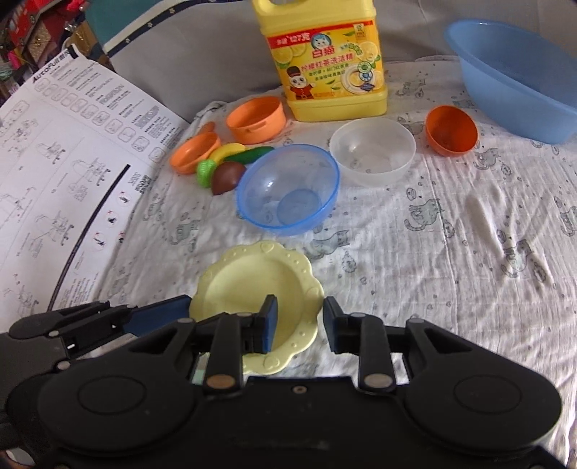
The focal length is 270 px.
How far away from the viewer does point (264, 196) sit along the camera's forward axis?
0.954 feet

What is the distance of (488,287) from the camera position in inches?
7.36

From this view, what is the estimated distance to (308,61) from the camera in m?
0.291

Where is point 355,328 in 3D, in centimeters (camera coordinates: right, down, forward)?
(2.2, 3.5, 9.8)

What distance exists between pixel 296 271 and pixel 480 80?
0.332 metres

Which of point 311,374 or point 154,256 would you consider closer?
point 311,374

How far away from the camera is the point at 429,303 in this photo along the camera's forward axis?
198 mm

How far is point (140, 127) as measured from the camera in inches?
19.54

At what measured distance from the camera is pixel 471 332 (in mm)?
173

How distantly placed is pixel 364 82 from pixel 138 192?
44.2cm

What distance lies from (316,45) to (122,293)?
415 mm

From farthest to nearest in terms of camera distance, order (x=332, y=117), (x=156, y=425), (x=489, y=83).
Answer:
(x=332, y=117)
(x=489, y=83)
(x=156, y=425)

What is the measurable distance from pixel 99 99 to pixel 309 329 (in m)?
0.670

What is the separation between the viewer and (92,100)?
16.60 inches

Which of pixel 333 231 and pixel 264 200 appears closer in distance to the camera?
pixel 333 231

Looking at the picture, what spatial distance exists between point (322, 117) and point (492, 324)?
338mm

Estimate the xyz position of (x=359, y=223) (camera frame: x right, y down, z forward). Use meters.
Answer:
(0.059, -0.014, 0.259)

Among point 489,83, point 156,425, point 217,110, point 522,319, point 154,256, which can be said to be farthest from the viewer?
point 217,110

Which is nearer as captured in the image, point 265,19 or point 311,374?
point 311,374

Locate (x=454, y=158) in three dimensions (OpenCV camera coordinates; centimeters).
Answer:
(18.4, -9.4, 26.8)

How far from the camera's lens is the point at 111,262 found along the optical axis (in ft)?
1.242

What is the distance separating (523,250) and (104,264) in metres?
0.577

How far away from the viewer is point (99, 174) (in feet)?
1.329
